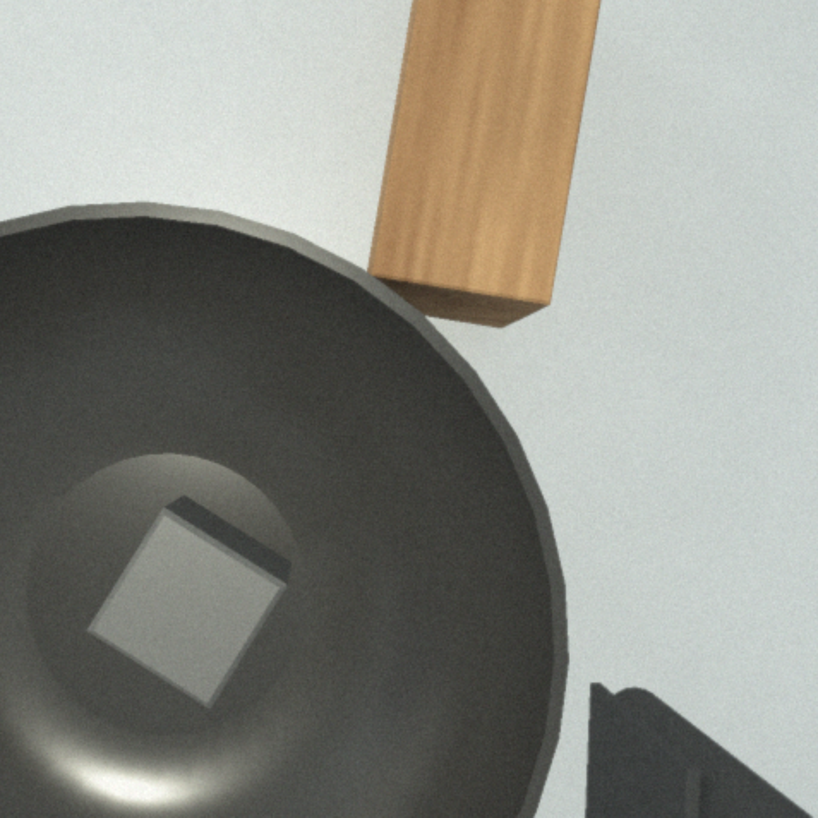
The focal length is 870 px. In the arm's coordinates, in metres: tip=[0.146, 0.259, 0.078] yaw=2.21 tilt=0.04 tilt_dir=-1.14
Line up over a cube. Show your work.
Cube: pixel (192, 599)
Where the gripper would land: (293, 598)
Gap right in the image ~ -0.022 m
Gap up in the image ~ 0.006 m
Image right, in the arm's axes = (cos(yaw), sin(yaw)) = (cos(2.21), sin(2.21)) = (-0.597, 0.803)
Image up, in the arm's axes = (-sin(yaw), cos(yaw)) = (-0.803, -0.597)
Move = gap right * image right + gap up * image up = -0.022 * (-0.597, 0.803) + 0.006 * (-0.803, -0.597) = (0.008, -0.021) m
Target = tip + move = (0.146, 0.259) + (0.008, -0.021) = (0.154, 0.238) m
Length of the move = sqrt(0.008**2 + (-0.021)**2) = 0.022 m
Lined up before moving (within 0.02 m)? 0.022 >= 0.02, so no
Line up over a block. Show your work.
Block: pixel (482, 153)
Where the gripper would land: (293, 598)
Gap right in the image ~ 0.036 m
Gap up in the image ~ 0.102 m
Image right, in the arm's axes = (cos(yaw), sin(yaw)) = (cos(2.21), sin(2.21)) = (-0.597, 0.803)
Image up, in the arm's axes = (-sin(yaw), cos(yaw)) = (-0.803, -0.597)
Move = gap right * image right + gap up * image up = 0.036 * (-0.597, 0.803) + 0.102 * (-0.803, -0.597) = (-0.103, -0.032) m
Target = tip + move = (0.146, 0.259) + (-0.103, -0.032) = (0.043, 0.227) m
Length of the move = sqrt((-0.103)**2 + (-0.032)**2) = 0.108 m
Lined up before moving (within 0.02 m)? 0.108 >= 0.02, so no
